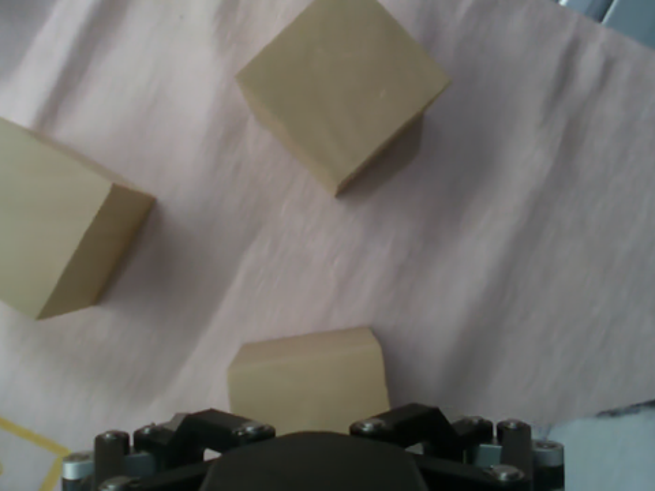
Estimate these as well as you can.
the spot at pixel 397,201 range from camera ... 29.2 centimeters
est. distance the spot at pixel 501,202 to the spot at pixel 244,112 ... 12.9 centimeters
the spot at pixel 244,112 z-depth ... 29.1 centimeters
